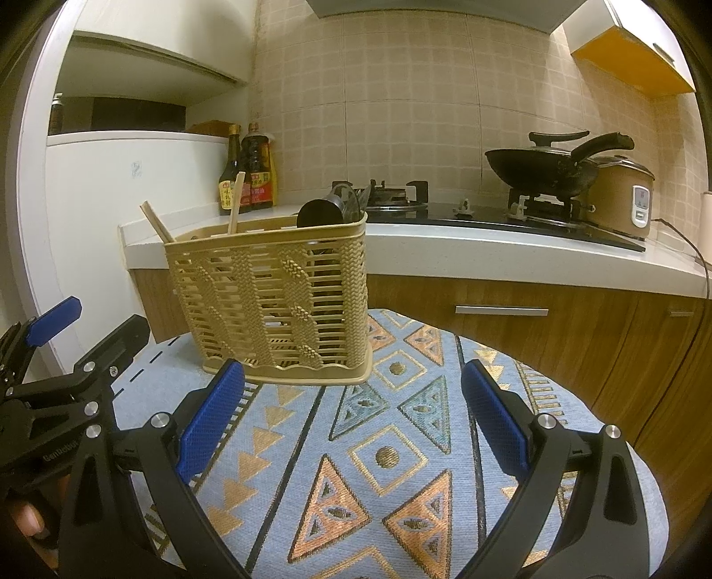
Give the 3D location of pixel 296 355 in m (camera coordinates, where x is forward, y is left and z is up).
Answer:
(0.235, 0.052, -0.057)

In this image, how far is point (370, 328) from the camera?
0.328 meters

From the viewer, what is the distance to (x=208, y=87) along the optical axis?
2.253 ft

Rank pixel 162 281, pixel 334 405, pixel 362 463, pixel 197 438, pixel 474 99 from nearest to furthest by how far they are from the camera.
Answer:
pixel 197 438
pixel 362 463
pixel 334 405
pixel 162 281
pixel 474 99

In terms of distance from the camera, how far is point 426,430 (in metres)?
0.187

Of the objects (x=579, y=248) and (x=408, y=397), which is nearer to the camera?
(x=408, y=397)

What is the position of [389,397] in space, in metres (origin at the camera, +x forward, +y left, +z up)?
(0.225, -0.030, -0.093)

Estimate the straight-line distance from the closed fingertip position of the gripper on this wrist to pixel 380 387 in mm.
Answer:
122

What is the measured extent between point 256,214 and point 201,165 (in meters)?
0.238

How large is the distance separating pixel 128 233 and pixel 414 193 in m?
0.649

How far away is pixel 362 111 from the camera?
0.759 metres

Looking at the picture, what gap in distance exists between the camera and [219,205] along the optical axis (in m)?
0.727

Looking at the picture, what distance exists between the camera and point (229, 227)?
255mm

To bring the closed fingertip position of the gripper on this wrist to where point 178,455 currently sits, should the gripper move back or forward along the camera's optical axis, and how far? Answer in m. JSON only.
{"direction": "back", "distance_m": 0.077}

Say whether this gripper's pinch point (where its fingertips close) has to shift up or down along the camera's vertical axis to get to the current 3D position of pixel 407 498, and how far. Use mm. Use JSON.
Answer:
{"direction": "down", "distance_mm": 96}

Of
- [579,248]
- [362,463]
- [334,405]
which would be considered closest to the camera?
[362,463]

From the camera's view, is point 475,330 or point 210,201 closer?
point 475,330

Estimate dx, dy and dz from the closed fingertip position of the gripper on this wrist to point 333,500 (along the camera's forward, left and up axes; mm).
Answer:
(9, 14, -98)

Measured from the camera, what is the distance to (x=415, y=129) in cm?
75.4

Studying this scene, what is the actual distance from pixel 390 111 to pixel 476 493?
0.940 metres

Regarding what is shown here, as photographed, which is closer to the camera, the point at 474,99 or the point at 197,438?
the point at 197,438

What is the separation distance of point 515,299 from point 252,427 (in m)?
0.348

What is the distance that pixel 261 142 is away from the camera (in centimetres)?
74.8

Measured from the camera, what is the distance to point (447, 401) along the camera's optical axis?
21.3 cm

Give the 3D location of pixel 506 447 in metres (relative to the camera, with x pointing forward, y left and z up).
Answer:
(0.064, -0.046, -0.048)

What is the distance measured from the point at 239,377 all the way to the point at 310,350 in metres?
0.136

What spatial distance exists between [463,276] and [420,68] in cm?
79.2
